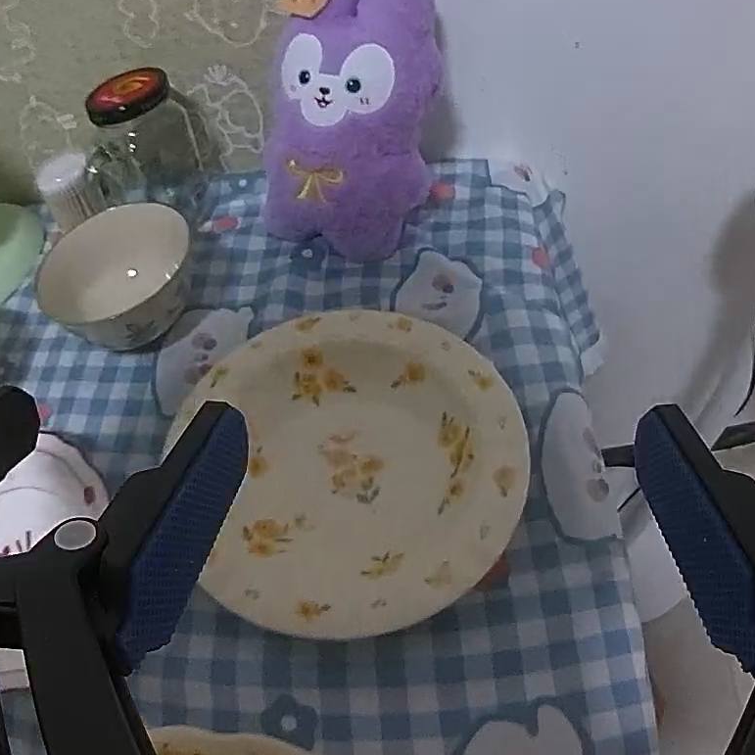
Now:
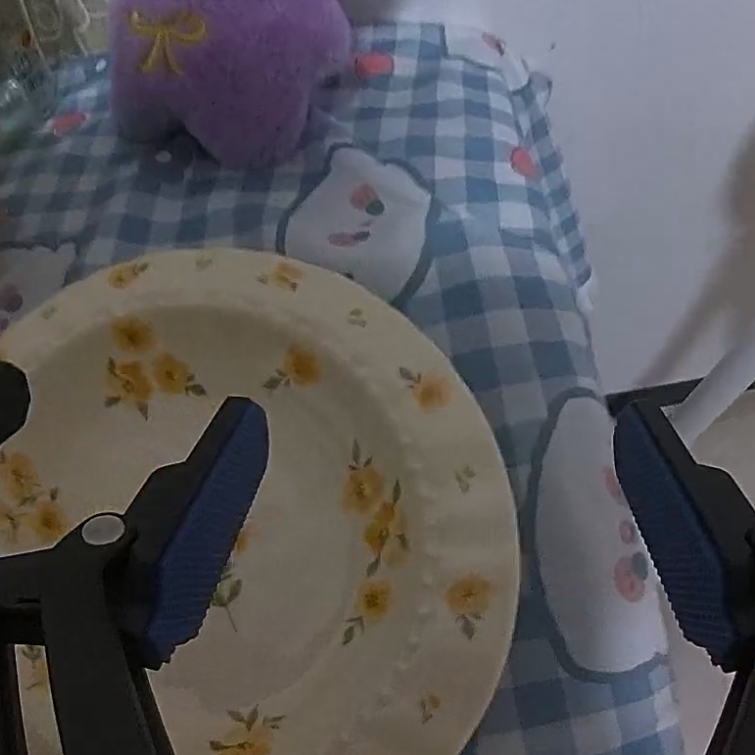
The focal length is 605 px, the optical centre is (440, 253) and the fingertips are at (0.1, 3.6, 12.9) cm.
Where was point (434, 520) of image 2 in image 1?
[486, 444]
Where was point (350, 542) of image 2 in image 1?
[441, 462]
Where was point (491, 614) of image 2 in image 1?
[514, 487]
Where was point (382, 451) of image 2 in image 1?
[458, 413]
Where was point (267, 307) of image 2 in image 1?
[395, 341]
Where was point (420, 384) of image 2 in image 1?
[479, 377]
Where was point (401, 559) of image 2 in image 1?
[469, 467]
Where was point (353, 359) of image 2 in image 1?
[444, 367]
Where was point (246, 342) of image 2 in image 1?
[382, 361]
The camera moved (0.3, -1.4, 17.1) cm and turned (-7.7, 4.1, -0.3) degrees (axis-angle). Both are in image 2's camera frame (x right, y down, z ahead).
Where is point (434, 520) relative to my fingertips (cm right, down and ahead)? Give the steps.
Same point in image 1: (486, 444)
Lens distortion: large, but it has little effect on this depth
Without the rotation = (486, 444) rotated by (7.7, -4.1, 0.3) degrees = (441, 357)
Parallax in y = 357 − 520 = -163 px
Pixels from centre = 357 − 253 = 104 px
Depth = (focal length × move down − pixels from centre × move ahead) / parallax = (605 × (-1.4) − 104 × 17.1) / (-163) = (-847 − 1778.4) / (-163) = -2625.4 / (-163) = 16.1 cm
Right of the camera ≈ -0.1 cm
Down from the camera ≈ 7.6 cm
Offset = (right, down, depth) − fingertips = (-0.1, 7.6, 16.1) − (0.1, 3.6, 12.9) = (-0.2, 4.0, 3.2) cm
Between the fingers? no
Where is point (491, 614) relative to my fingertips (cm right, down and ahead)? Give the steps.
Same point in image 1: (514, 487)
Lens distortion: too large to triangulate
Depth by eye ≈ 13.5 cm
Right of the camera ≈ 1.3 cm
Down from the camera ≈ 9.2 cm
Offset = (right, down, depth) − fingertips = (1.3, 9.2, 13.5) − (0.1, 3.6, 12.9) = (1.2, 5.6, 0.6) cm
Between the fingers? no
